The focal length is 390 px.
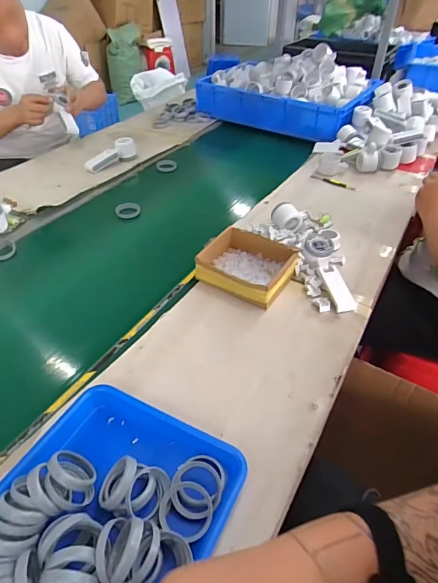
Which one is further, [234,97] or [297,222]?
[234,97]

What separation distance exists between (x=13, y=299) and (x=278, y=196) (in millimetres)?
751

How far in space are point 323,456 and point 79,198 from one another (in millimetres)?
892

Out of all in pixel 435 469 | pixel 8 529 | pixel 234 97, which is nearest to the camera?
pixel 8 529

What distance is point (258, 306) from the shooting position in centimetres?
74.6

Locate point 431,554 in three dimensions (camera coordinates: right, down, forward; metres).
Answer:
(0.145, 0.180, 0.269)

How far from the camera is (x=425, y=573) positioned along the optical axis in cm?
26.6

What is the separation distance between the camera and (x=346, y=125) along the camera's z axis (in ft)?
4.666

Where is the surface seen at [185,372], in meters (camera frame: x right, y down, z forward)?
(-0.055, 0.130, 0.634)

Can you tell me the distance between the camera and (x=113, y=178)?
1.191m

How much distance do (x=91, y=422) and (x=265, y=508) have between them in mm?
255

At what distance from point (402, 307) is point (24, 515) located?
2.897ft

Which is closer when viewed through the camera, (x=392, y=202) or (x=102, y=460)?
(x=102, y=460)

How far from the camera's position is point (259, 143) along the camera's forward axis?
1.623 metres

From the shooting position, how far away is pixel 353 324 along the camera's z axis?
72.2 centimetres

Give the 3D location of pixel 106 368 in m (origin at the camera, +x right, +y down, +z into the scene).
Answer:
(-0.178, 0.123, 0.625)

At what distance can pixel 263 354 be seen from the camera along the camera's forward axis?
67.0 cm

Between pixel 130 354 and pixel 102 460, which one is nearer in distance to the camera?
pixel 102 460

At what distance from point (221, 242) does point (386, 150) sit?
77.6 centimetres

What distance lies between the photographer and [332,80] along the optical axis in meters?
1.626

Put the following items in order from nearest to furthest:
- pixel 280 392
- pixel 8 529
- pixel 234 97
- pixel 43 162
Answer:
pixel 8 529
pixel 280 392
pixel 43 162
pixel 234 97

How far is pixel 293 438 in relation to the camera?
0.543 meters

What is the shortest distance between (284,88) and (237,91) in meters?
0.186
